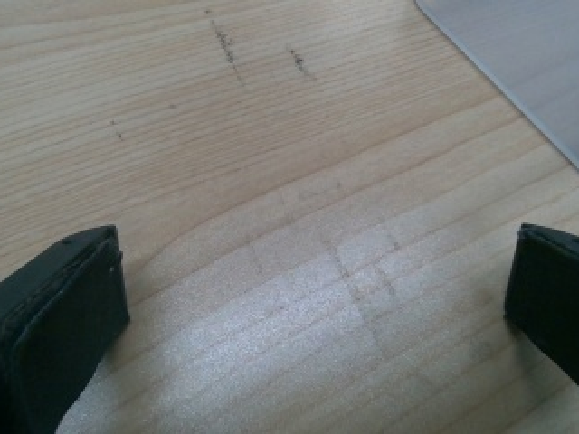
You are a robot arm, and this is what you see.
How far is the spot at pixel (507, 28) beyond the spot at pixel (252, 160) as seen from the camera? Roughly 2.8cm.
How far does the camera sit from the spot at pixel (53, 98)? It's about 12.4cm away.
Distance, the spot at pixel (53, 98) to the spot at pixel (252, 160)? It comes to 7.0cm.
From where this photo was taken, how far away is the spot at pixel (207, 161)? Depth: 11.5cm.
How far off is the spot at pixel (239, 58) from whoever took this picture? Somewhere near 13.3cm.
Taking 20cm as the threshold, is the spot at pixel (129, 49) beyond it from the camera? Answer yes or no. No
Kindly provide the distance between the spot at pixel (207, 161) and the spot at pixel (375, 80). Estimated: 6.2cm.
